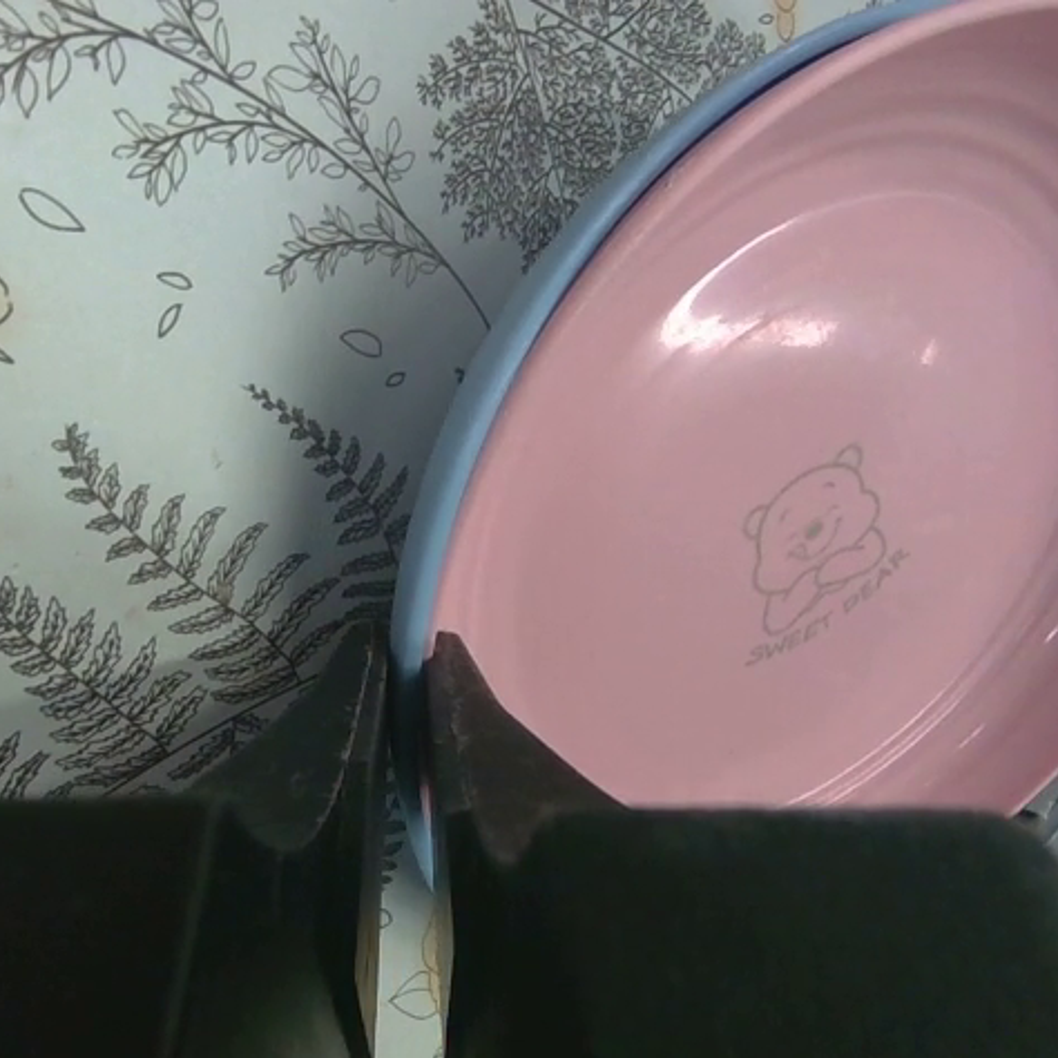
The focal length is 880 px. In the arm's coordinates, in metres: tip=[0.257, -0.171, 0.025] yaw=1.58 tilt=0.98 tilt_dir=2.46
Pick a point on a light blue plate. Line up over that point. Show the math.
Light blue plate: at (539, 291)
Spot straight below the gripper: (373, 638)
Gap right in the image ≈ -0.003 m
Gap up in the image ≈ 0.057 m
Image right, in the arm's axes = (cos(yaw), sin(yaw)) = (cos(1.58), sin(1.58)) = (-0.009, 1.000)
Image up, in the arm's axes = (-sin(yaw), cos(yaw)) = (-1.000, -0.009)
Move = gap right * image right + gap up * image up = -0.003 * (-0.009, 1.000) + 0.057 * (-1.000, -0.009) = (-0.057, -0.004) m
Target = tip + move = (0.257, -0.171) + (-0.057, -0.004) = (0.200, -0.175) m
Length of the move = sqrt((-0.057)^2 + (-0.004)^2) = 0.057 m
Already lined up (within 0.02 m)? 0.057 >= 0.02, so no
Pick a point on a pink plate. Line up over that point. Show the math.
Pink plate: at (802, 534)
Spot straight below the gripper: (373, 638)
Gap right in the image ≈ 0.088 m
Gap up in the image ≈ 0.013 m
Image right, in the arm's axes = (cos(yaw), sin(yaw)) = (cos(1.58), sin(1.58)) = (-0.009, 1.000)
Image up, in the arm's axes = (-sin(yaw), cos(yaw)) = (-1.000, -0.009)
Move = gap right * image right + gap up * image up = 0.088 * (-0.009, 1.000) + 0.013 * (-1.000, -0.009) = (-0.014, 0.088) m
Target = tip + move = (0.257, -0.171) + (-0.014, 0.088) = (0.243, -0.083) m
Length of the move = sqrt((-0.014)^2 + 0.088^2) = 0.089 m
Already lined up (within 0.02 m)? 0.089 >= 0.02, so no
